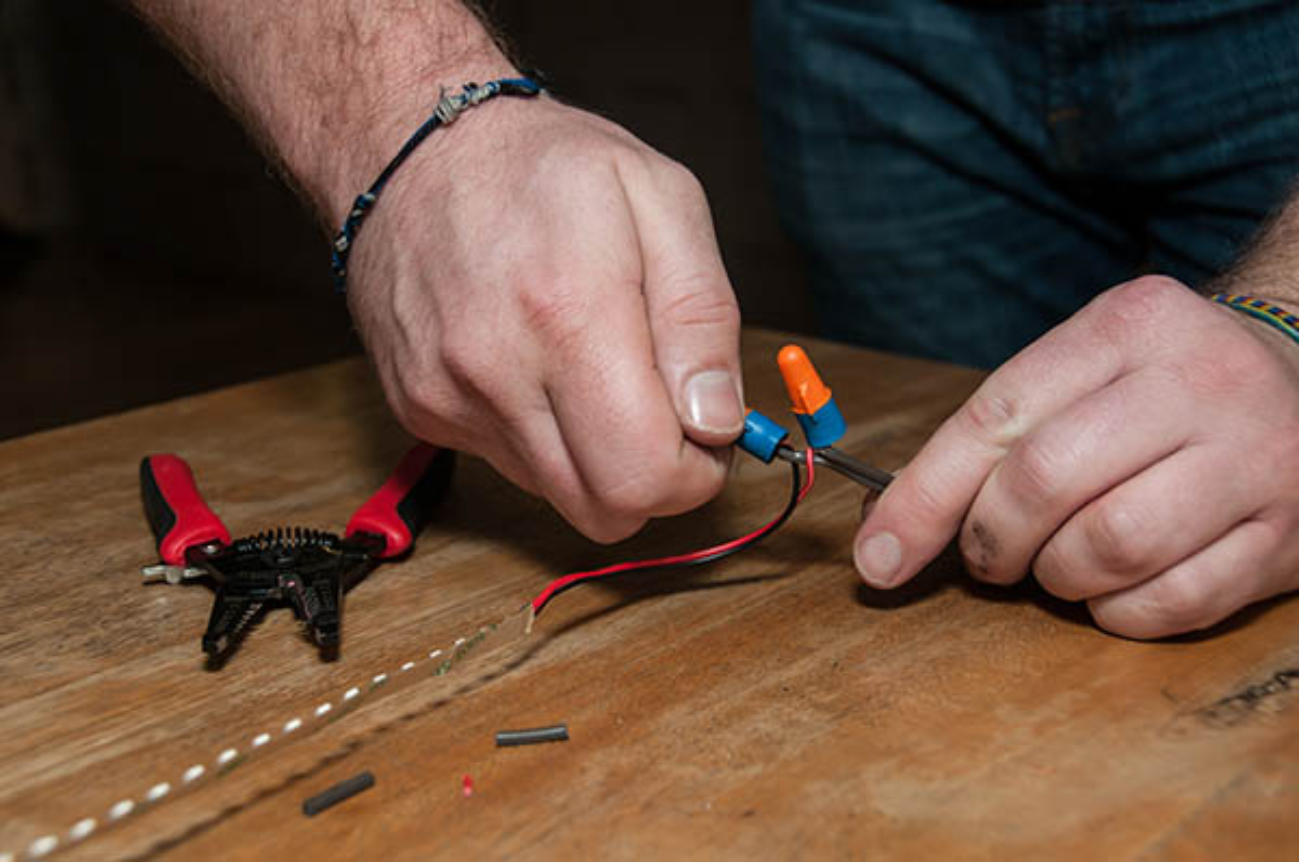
Give the true size of the braided bracelet at (429,126) along its longest axis. 7 cm
how far between the braided bracelet at (429,126) and the red wire at (678,557) 14 cm
Guess how far the braided bracelet at (429,126) is from the lens. 50 cm
